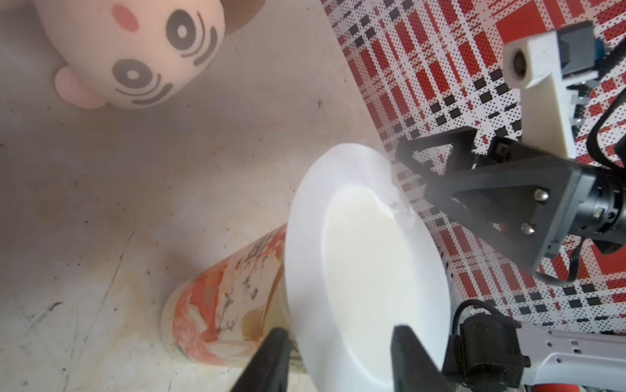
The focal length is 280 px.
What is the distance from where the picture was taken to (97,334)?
7.74 inches

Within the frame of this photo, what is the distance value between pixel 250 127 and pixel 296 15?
315 millimetres

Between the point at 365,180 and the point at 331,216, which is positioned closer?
the point at 331,216

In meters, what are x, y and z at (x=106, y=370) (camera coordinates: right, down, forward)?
(-0.127, 0.101, 0.195)

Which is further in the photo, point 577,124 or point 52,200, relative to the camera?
point 52,200

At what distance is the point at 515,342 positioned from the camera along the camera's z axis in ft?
1.214

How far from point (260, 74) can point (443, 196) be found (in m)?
0.316

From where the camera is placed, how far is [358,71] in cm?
72.5

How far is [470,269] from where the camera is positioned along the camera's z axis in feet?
2.290

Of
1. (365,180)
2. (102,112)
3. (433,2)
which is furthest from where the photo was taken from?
(433,2)

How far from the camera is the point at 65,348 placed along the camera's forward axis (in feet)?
0.607

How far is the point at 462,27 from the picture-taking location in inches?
22.65

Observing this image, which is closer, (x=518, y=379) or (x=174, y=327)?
(x=174, y=327)

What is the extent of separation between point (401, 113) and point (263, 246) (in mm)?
635

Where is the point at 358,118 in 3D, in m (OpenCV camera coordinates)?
(0.102, -0.159, 0.602)

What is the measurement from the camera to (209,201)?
0.923ft

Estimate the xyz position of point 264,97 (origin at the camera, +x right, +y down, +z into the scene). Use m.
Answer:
(-0.064, -0.128, 0.391)

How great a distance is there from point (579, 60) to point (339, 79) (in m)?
0.471

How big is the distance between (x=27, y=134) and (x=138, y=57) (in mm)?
85

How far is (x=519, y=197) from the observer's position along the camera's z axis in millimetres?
167

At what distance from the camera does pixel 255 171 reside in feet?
1.101

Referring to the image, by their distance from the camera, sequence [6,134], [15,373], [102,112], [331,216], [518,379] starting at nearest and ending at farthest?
[331,216], [15,373], [6,134], [102,112], [518,379]

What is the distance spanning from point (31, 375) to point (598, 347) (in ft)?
1.824
